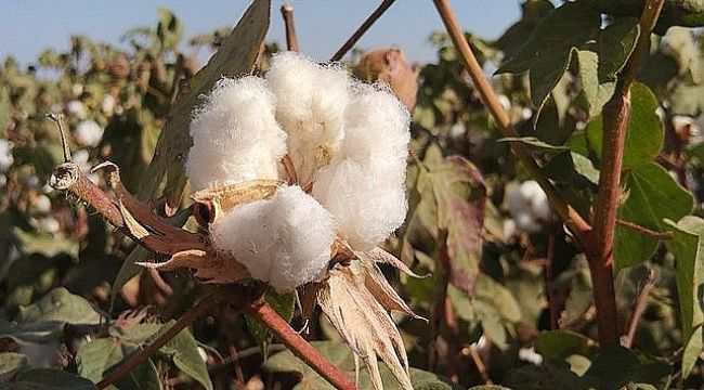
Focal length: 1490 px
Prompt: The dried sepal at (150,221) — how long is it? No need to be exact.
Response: about 45 millimetres

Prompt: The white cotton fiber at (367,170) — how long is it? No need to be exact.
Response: about 54 millimetres

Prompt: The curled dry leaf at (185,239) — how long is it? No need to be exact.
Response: about 44 millimetres

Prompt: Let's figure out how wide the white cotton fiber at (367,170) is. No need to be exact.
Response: about 27 millimetres

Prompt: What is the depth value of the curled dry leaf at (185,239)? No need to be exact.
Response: about 486 millimetres

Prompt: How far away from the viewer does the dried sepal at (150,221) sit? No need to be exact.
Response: about 487 millimetres

